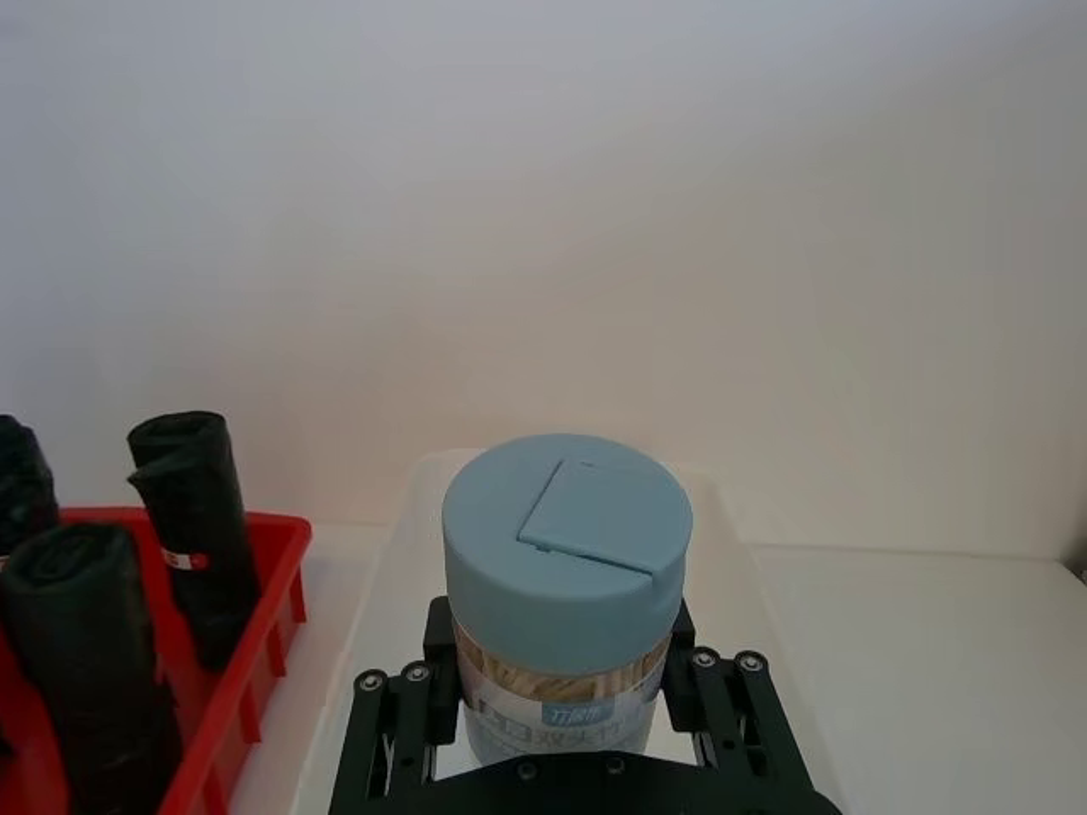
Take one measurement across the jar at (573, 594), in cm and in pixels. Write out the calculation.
Real size ≈ 4.1 cm
Edges: (450, 604), (682, 586)
Size in the image = √((682 - 450)² + (604 - 586)²) = 233 px
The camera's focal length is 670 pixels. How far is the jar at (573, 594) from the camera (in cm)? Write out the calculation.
Distance = focal length · real size / size in the image = 670 · 4.1 / 233 = 11.8 cm
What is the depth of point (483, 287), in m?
0.469
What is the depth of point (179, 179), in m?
0.436
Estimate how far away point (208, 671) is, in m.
0.402
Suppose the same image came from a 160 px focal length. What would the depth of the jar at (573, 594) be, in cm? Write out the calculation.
Distance = focal length · real size / size in the image = 160 · 4.1 / 233 = 2.8 cm
